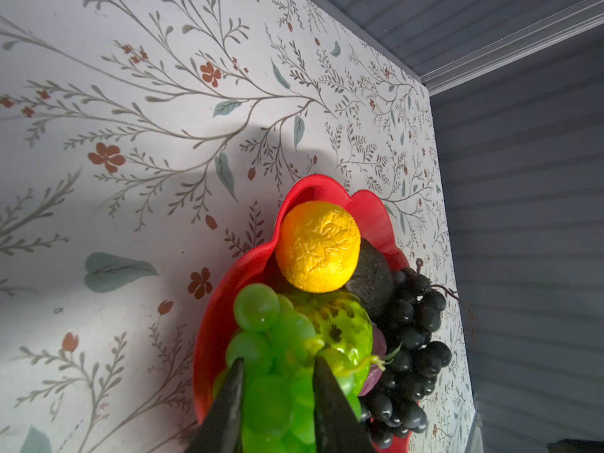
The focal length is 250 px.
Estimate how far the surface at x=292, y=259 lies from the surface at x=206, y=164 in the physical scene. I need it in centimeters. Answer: Roughly 8.3 centimeters
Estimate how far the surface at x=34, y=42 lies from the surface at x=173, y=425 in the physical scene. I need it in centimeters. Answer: Roughly 18.7 centimeters
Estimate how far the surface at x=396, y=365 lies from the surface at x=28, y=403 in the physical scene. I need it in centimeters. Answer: Roughly 22.1 centimeters
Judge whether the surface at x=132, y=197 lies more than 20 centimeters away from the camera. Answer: No
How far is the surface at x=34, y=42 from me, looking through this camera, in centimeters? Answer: Roughly 10.2 centimeters
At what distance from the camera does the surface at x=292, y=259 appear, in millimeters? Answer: Roughly 140 millimeters
